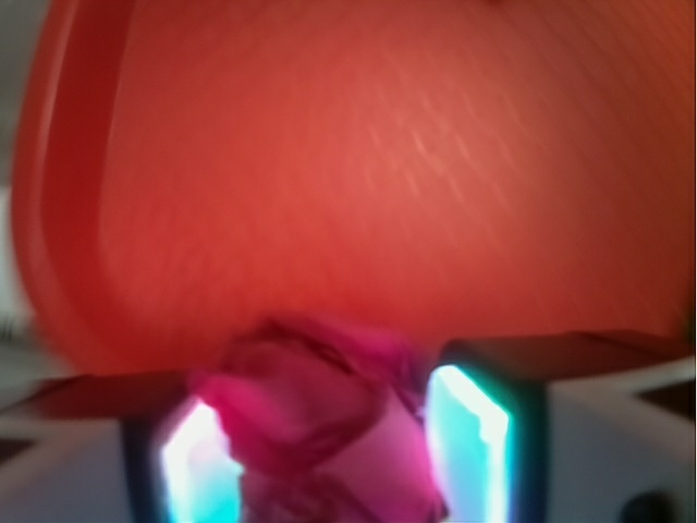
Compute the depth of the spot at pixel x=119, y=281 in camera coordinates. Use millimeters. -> about 115 millimeters
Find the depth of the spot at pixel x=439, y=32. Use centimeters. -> about 10.9 centimeters
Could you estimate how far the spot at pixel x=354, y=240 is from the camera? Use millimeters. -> about 113 millimeters
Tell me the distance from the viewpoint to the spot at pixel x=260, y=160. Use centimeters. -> about 11.4 centimeters
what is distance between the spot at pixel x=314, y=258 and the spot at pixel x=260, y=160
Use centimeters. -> about 3.6 centimeters
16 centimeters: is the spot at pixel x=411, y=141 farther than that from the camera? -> no
